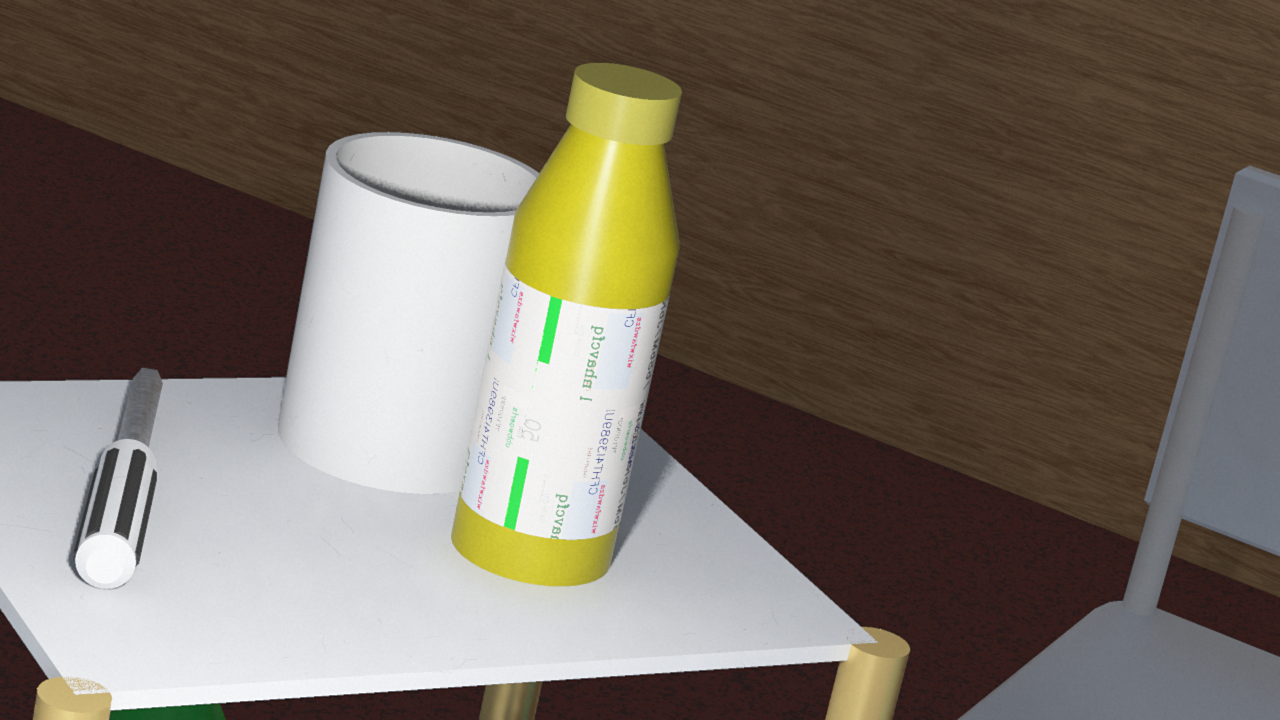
If I'm looking through this camera, how far away is the spot at x=160, y=717?
Answer:
1.40 m
What's the camera depth reading for the bottle at x=574, y=338?
Answer:
0.93 m
farther from camera: the spot at x=238, y=717 than the mug at x=398, y=308? Write 1 for yes and 0 for no.
Answer:
1
For the screwdriver at x=121, y=493 and the spot at x=1215, y=654, which is farther from the camera?
Answer:
the spot at x=1215, y=654
More than 2.6 m between the camera and the spot at x=894, y=515? Write 1 for yes and 0 for no.
Answer:
1
Estimate the camera's range to the spot at x=261, y=320.
Answer:
4.29 m
Of the two, the spot at x=175, y=717 and the spot at x=597, y=162, which one is farther back?
Answer:
the spot at x=175, y=717
